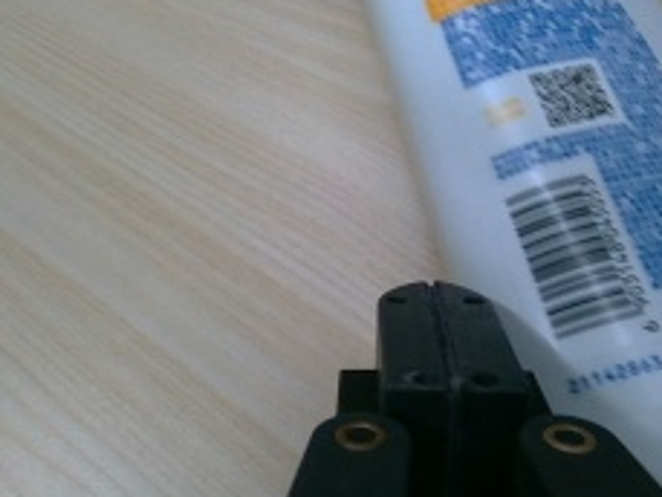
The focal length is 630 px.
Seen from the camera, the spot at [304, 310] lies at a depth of 142 millimeters.
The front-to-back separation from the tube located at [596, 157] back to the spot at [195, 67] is 78 millimeters.
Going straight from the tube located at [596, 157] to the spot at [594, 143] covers 3 millimeters.
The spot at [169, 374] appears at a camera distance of 143 millimeters.
